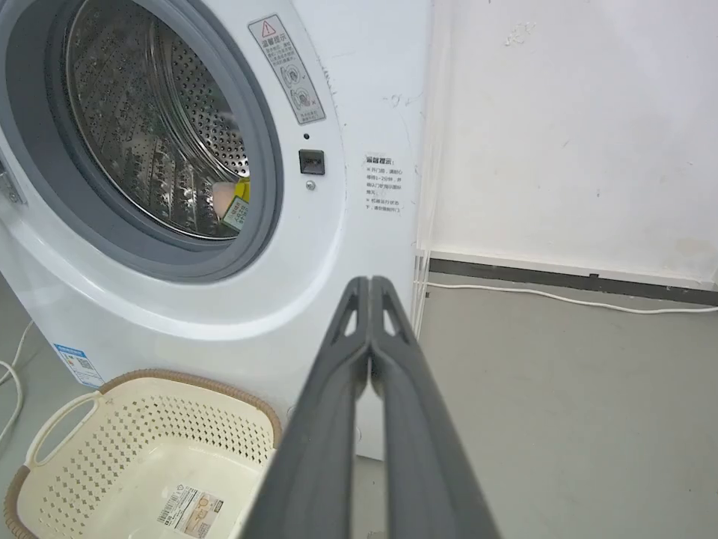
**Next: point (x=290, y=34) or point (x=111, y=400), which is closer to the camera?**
point (x=290, y=34)

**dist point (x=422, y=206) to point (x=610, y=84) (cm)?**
59.5 centimeters

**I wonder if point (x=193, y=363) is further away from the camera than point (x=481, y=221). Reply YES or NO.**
NO

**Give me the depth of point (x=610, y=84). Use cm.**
64.6 centimeters

